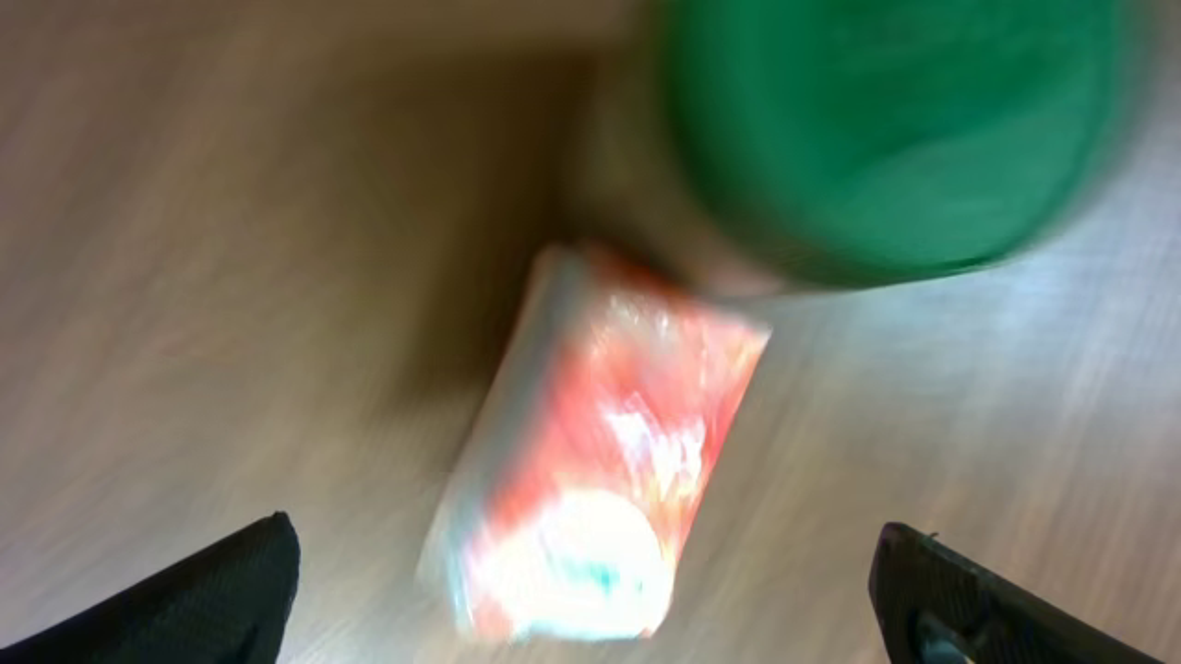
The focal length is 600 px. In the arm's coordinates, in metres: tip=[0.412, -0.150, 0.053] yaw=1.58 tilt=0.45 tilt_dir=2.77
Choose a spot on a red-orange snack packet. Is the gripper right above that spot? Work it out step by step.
Red-orange snack packet: pixel (567, 509)
Spot straight below the gripper: (556, 489)
Offset right in the image ≈ 0.002 m
Offset up in the image ≈ -0.005 m
Image right, in the arm's axes = (cos(yaw), sin(yaw)) = (cos(1.58), sin(1.58)) = (-0.009, 1.000)
Image up, in the arm's axes = (-sin(yaw), cos(yaw)) = (-1.000, -0.009)
Move = offset right × image right + offset up × image up = 0.002 × (-0.009, 1.000) + (-0.005) × (-1.000, -0.009) = (0.005, 0.002) m
New position = tip + move = (0.412, -0.150) + (0.005, 0.002) = (0.417, -0.148) m
Distance to move = √(0.005² + 0.002²) = 0.005 m
Lined up (within 0.02 m)? 0.005 < 0.02, so yes
